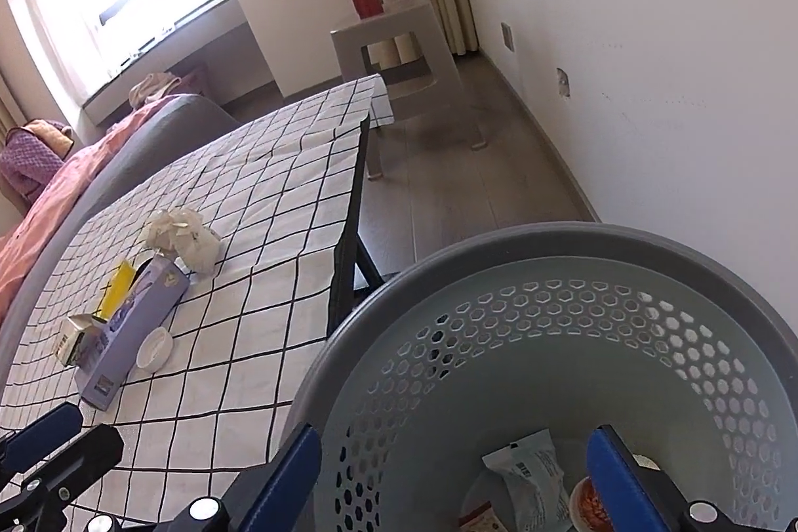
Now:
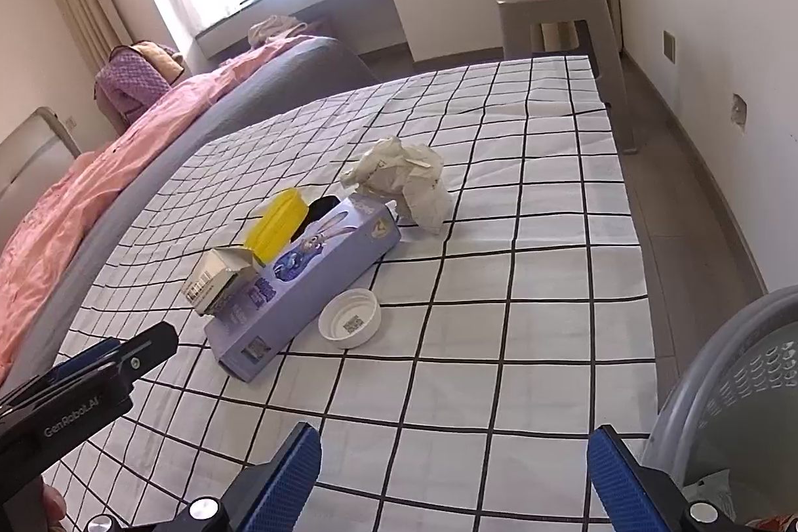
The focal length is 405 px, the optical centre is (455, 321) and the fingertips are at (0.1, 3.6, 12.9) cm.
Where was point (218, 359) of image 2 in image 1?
[80, 396]
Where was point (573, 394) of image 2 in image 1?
[268, 375]
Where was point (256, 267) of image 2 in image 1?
[97, 325]
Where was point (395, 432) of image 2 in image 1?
[174, 424]
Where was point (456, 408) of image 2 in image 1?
[203, 400]
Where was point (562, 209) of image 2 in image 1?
[295, 230]
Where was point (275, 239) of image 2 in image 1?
[112, 301]
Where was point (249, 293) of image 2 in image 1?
[96, 345]
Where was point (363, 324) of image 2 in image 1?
[160, 352]
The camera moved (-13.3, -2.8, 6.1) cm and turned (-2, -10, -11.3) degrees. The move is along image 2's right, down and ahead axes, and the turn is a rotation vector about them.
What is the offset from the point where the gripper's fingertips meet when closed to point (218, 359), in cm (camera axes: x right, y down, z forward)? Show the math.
Match in image 1: (80, 396)
Lens distortion: too large to triangulate
Depth by eye ≈ 21.9 cm
Right of the camera ≈ -14.7 cm
Down from the camera ≈ 2.4 cm
Offset = (right, down, depth) - fingertips = (-14.7, 2.4, 21.9) - (0.1, 3.6, 12.9) = (-14.8, -1.2, 9.0) cm
If I closed now, would that point be between the fingertips? no
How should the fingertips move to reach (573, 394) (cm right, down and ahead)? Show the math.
Match in image 1: (268, 375)
Lens distortion: too large to triangulate
Depth by eye ≈ 18.4 cm
Right of the camera ≈ 5.6 cm
Down from the camera ≈ 3.5 cm
Offset = (right, down, depth) - fingertips = (5.6, 3.5, 18.4) - (0.1, 3.6, 12.9) = (5.5, -0.1, 5.5) cm
If I closed now, would that point be between the fingertips? no
